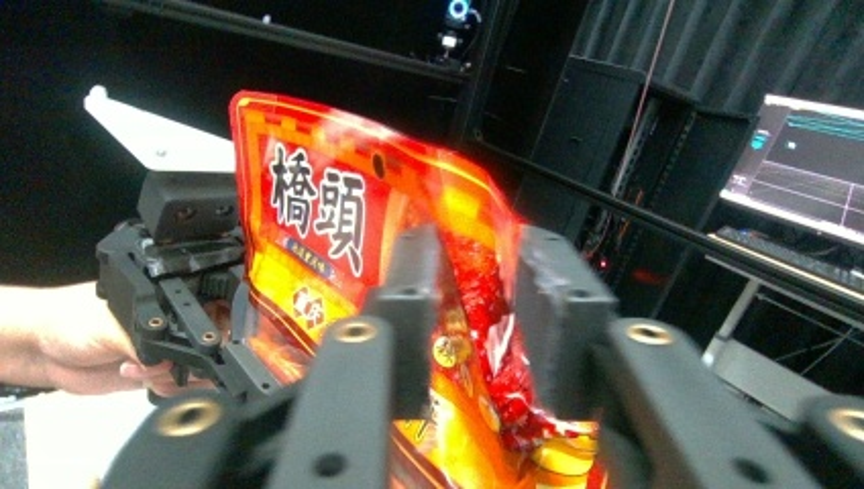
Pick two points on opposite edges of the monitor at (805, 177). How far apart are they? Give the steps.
Physical span: about 34.0 cm
Edge pixels: (791, 220), (829, 106)
Span in pixels = sqrt((829 - 791)^2 + (220 - 106)^2) = 120 px
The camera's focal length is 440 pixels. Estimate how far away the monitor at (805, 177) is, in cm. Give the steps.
Distance = focal length * physical span / span in pixels = 440 * 34.0 / 120 = 124.7 cm
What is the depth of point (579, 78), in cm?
162.7
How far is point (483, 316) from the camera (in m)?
0.110
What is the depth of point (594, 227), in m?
2.062
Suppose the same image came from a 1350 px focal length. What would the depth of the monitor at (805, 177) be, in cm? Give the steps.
Distance = focal length * physical span / span in pixels = 1350 * 34.0 / 120 = 382.5 cm
